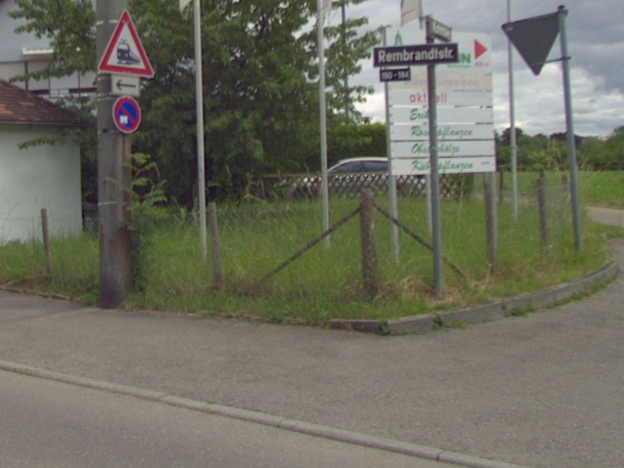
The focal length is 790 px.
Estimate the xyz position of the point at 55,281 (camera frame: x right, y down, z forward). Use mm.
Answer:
(-3281, 615, 9849)

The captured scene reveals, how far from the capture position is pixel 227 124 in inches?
568

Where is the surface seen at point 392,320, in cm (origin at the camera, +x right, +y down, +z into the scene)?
(68, 75, 748)

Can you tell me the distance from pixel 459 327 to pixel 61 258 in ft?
16.6

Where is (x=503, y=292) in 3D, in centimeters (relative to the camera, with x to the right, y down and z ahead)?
(179, 54, 835)

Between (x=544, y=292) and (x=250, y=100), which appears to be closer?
(x=544, y=292)

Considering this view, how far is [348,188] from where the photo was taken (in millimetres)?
22482

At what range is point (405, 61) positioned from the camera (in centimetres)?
972

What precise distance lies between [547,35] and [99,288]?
6418 mm

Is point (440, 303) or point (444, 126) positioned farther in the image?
point (444, 126)

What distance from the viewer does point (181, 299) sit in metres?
8.73

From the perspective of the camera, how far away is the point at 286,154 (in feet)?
57.8

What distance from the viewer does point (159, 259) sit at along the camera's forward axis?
930cm

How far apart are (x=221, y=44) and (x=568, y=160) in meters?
6.34

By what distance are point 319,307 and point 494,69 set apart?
14.4 feet

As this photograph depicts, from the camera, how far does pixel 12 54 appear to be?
86.6 feet

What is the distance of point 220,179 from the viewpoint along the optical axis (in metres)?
18.9

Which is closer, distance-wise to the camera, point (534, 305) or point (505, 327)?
point (505, 327)

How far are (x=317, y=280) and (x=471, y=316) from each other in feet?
4.89

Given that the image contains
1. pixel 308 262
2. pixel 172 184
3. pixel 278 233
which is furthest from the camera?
pixel 172 184

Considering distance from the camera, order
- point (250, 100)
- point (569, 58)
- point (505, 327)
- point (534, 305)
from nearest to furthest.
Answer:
point (505, 327)
point (534, 305)
point (569, 58)
point (250, 100)

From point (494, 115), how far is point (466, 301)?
10.9 ft

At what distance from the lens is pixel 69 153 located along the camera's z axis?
1580 cm
